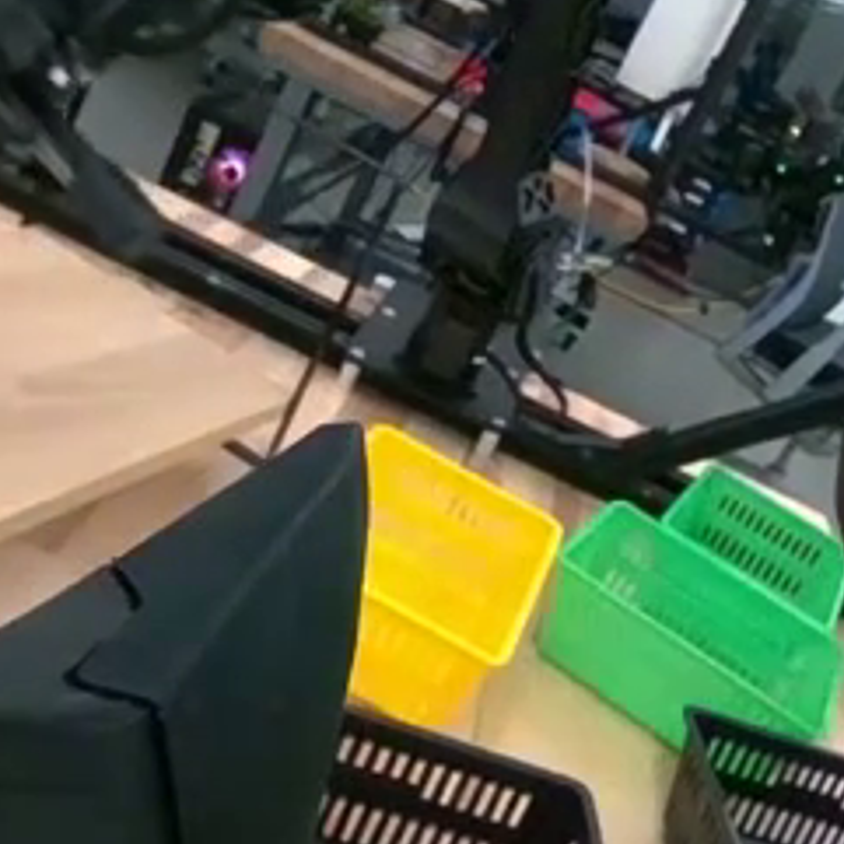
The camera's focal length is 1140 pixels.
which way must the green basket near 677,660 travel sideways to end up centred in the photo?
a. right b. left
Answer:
b
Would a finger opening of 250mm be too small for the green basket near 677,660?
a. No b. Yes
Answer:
a
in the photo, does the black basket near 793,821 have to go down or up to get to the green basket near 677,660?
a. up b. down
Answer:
a
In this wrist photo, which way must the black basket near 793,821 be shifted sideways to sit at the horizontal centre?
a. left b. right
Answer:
a
